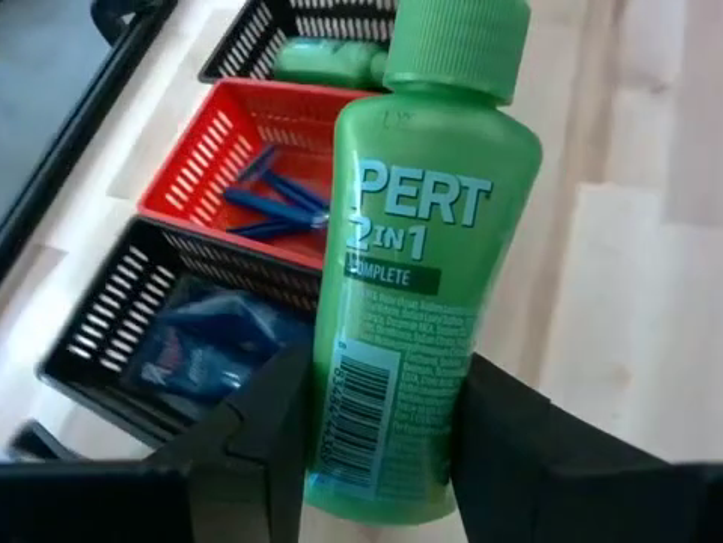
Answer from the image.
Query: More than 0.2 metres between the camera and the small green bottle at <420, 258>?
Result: No.
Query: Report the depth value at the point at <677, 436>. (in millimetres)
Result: 226 millimetres or so.
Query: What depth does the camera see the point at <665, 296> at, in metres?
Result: About 0.254 metres.
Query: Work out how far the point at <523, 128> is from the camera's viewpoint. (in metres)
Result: About 0.083 metres.
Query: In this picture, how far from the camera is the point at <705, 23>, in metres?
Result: Close to 0.321 metres.
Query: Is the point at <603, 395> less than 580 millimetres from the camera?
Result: Yes.
